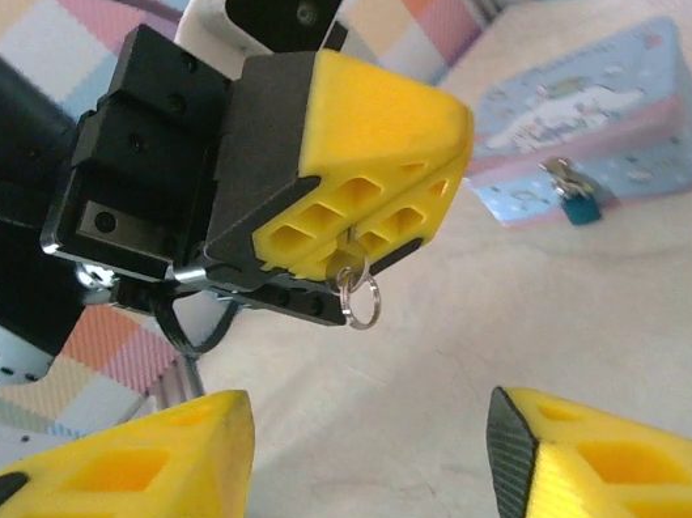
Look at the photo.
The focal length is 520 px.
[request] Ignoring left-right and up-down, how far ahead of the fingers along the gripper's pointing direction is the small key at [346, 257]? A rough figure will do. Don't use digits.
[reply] Five centimetres.
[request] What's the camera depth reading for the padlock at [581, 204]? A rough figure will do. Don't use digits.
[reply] Forty-one centimetres.
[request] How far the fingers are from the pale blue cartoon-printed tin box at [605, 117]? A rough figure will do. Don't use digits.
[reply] Thirty-five centimetres.
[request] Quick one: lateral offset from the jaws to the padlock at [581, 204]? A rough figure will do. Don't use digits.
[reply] Right by seventeen centimetres.
